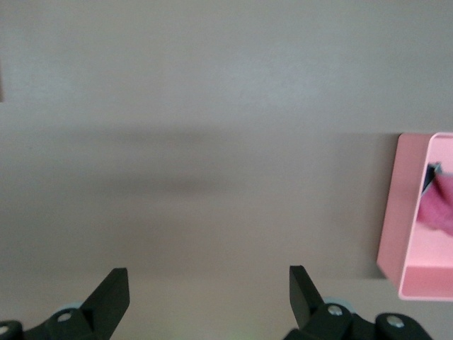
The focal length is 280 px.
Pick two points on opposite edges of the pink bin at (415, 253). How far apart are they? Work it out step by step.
True size ≈ 32.0 cm
Opposite edges: (415, 134), (415, 299)
Apparent size = 299 - 134 = 165 px
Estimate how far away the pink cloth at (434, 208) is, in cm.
58.2
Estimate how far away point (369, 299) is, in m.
0.643
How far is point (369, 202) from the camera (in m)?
0.587
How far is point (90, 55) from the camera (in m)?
0.518
